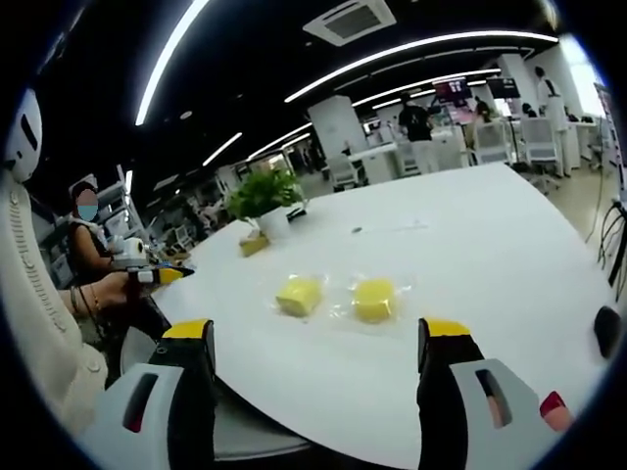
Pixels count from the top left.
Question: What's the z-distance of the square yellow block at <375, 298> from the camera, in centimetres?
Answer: Roughly 33 cm

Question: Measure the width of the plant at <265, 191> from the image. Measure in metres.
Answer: Roughly 0.20 m

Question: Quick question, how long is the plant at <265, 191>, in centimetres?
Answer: Roughly 36 cm

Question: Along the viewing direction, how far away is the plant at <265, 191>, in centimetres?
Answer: Roughly 90 cm

